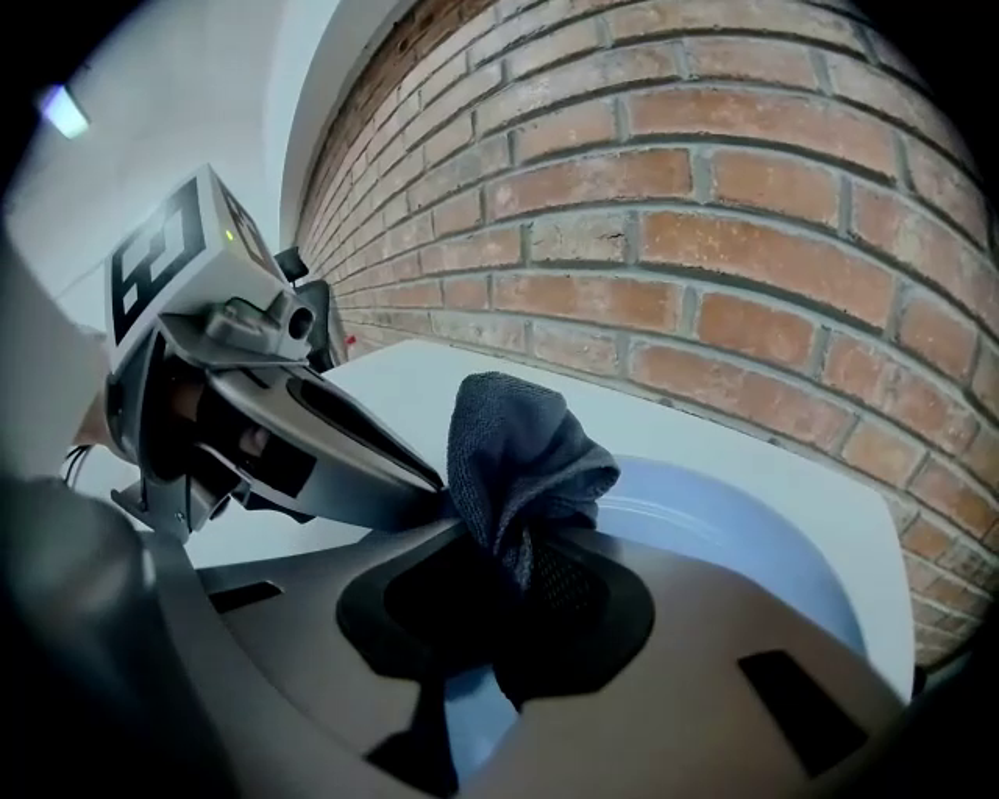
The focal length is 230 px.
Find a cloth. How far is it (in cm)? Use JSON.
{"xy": [522, 453], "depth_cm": 9.8}
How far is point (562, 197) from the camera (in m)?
0.192
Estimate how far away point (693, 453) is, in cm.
16.8
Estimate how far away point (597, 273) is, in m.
0.211
